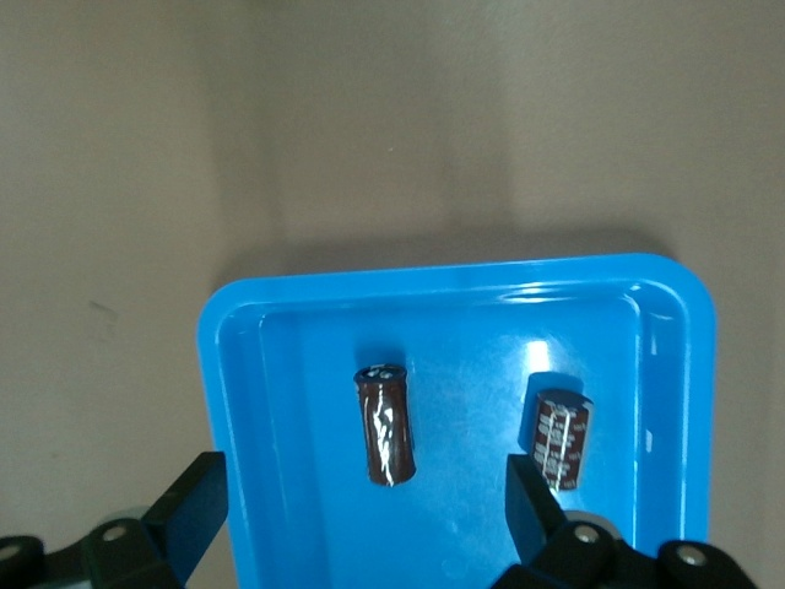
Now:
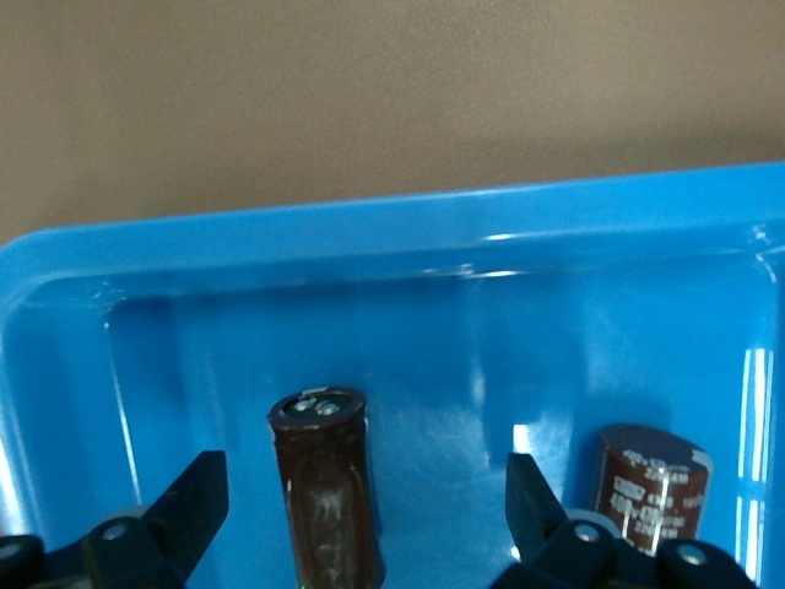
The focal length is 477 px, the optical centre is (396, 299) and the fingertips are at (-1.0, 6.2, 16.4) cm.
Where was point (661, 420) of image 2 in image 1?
[576, 387]
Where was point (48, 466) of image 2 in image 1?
[235, 402]
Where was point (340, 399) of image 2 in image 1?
[392, 370]
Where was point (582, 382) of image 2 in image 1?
[529, 364]
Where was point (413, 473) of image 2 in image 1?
[434, 414]
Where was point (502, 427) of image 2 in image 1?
[483, 389]
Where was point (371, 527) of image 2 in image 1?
[408, 443]
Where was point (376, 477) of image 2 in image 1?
[412, 415]
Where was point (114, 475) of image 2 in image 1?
[263, 407]
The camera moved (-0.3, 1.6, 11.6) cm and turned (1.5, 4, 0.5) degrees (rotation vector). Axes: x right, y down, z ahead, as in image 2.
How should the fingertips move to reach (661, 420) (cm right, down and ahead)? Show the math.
Same point in image 1: (576, 387)
Lens distortion: small
Corrected for the turn = (576, 387) rotated by (-1.5, -4, -0.5) degrees = (540, 396)
Disparity in x = 540 - 661 = -121 px
Pixels from centre = 540 - 396 = 144 px
Depth = (focal length * move right - pixels from centre * move ahead) / disparity = (477 * (-0.3) - 144 * 11.6) / (-121) = (-143.1 - 1670.4) / (-121) = -1813.5 / (-121) = 15.0 cm
Right of the camera = (x - centre x) * depth / focal length = (661 - 396) * 15.0 / 477 = 8.3 cm
Down from the camera = (y - centre y) * depth / focal length = (420 - 299) * 15.0 / 477 = 3.8 cm
From the fingertips = (right, down, depth) - fingertips = (8.3, 3.8, 15.0) - (-1.0, 6.2, 16.4) = (9.3, -2.4, -1.4) cm
If I closed now, would that point be between the fingertips? no
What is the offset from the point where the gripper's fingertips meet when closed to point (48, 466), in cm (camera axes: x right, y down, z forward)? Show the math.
Same point in image 1: (235, 402)
Lens distortion: small
Corrected for the turn = (235, 402) rotated by (-1.5, -4, -0.5) degrees = (197, 420)
Disparity in x = 197 - 48 = 149 px
Pixels from centre = 197 - 396 = -199 px
Depth = (focal length * move right - pixels from centre * move ahead) / disparity = (477 * (-0.3) - (-199) * 11.6) / 149 = (-143.1 - (-2308.4)) / 149 = 2165.3 / 149 = 14.5 cm
Right of the camera ≈ -10.7 cm
Down from the camera ≈ 5.2 cm
From the fingertips = (right, down, depth) - fingertips = (-10.7, 5.2, 14.5) - (-1.0, 6.2, 16.4) = (-9.7, -1.0, -1.9) cm
If I closed now, would that point be between the fingertips? no
